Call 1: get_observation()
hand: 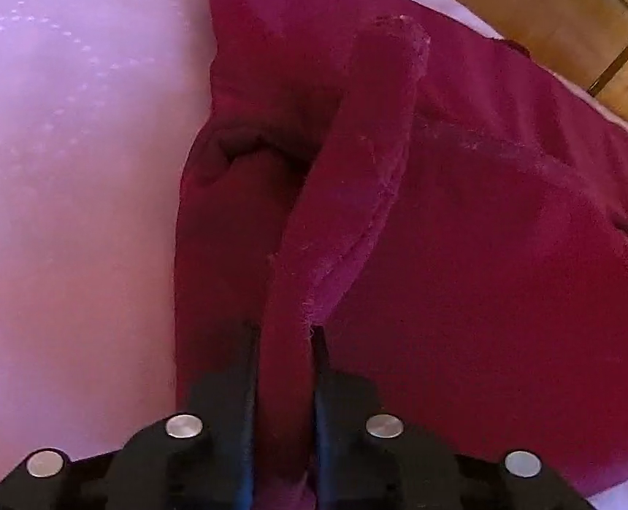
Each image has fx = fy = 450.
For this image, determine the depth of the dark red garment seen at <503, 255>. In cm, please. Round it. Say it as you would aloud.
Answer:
nineteen centimetres
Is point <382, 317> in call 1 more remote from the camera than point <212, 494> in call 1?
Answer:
yes
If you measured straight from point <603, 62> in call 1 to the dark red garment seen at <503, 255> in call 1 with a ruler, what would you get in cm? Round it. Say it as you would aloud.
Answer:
fifty-five centimetres
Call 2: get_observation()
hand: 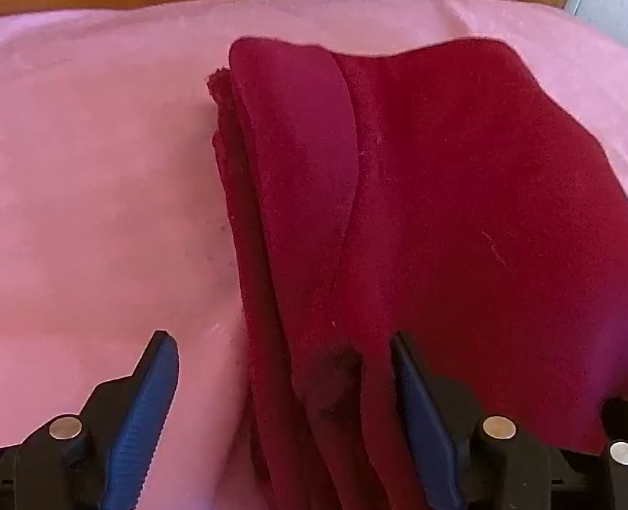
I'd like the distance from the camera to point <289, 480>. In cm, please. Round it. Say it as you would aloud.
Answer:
twelve centimetres
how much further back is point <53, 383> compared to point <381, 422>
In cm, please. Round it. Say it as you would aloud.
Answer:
four centimetres
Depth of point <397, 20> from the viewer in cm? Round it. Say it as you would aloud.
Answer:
forty-four centimetres
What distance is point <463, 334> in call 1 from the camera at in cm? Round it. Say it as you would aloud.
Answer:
seventeen centimetres
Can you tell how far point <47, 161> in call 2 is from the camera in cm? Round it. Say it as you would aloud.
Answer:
twenty-two centimetres
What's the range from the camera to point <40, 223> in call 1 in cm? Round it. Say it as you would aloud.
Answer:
fourteen centimetres
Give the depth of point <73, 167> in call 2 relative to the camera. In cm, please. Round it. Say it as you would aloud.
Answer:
twenty-three centimetres
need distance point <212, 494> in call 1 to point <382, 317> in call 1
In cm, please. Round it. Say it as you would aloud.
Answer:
ten centimetres
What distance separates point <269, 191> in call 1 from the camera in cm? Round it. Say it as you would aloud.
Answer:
sixteen centimetres
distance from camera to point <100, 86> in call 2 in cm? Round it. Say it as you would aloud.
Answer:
twenty-eight centimetres
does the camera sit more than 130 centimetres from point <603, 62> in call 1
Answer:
no
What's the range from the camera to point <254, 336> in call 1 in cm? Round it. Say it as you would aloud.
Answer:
eleven centimetres
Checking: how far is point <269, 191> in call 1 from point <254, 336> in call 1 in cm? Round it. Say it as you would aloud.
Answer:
six centimetres
